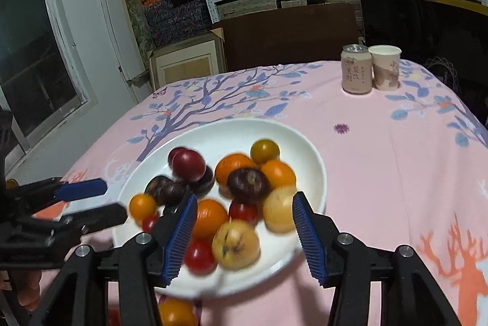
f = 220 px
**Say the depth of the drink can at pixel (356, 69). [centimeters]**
36.1 centimeters

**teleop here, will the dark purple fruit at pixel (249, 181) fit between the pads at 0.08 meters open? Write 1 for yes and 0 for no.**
1

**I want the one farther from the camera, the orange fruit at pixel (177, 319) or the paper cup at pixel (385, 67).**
the paper cup

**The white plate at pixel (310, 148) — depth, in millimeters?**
243 millimeters

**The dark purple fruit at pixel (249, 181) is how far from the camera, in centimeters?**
19.8 centimeters

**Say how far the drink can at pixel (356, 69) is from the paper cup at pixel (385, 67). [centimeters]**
6.4 centimeters

